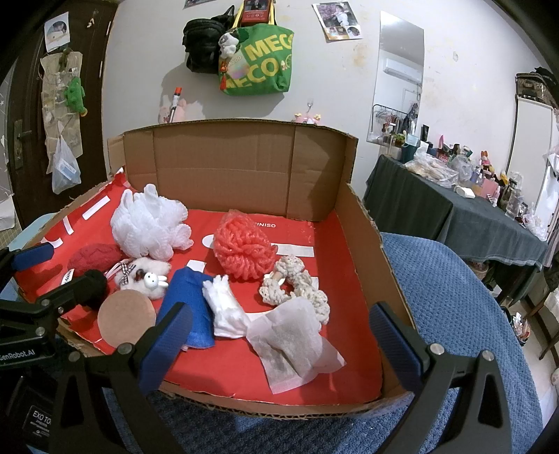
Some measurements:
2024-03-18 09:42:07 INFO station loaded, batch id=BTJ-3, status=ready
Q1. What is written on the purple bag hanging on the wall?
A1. The bag is green, not purple; it says "MELOE".

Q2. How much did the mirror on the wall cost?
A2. The photo can't show its price.

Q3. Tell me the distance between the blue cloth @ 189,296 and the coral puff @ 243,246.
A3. Best guess: 65mm.

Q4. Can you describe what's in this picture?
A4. A robot gripper's black and blue fingers are in front of an open, red-lined cardboard box of small soft items, in a room with bags on the wall and a cluttered table behind.

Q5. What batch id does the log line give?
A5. The batch id is BTJ-3.

